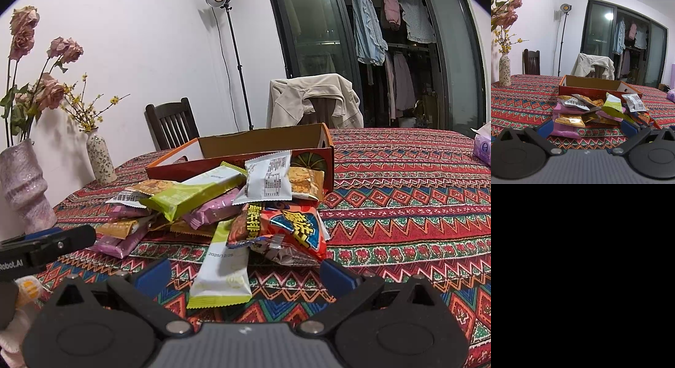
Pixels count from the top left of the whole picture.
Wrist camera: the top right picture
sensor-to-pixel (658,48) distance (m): 2.18
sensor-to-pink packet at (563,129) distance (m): 0.22
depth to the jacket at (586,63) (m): 1.38
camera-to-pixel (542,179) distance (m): 0.03
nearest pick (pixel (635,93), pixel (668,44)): pixel (635,93)
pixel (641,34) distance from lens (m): 2.62
